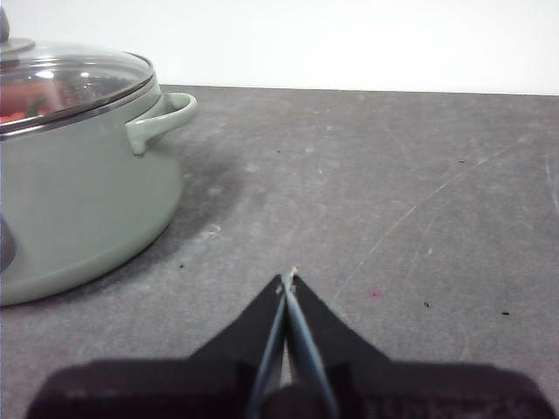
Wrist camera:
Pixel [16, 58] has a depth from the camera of 12 inches.
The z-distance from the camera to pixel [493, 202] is 16 inches.
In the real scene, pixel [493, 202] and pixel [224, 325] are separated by 11 inches, point to point.
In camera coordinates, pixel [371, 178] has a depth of 18 inches.
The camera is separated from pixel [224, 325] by 11 inches.
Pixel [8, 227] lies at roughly 10 inches from the camera.
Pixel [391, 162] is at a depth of 19 inches.
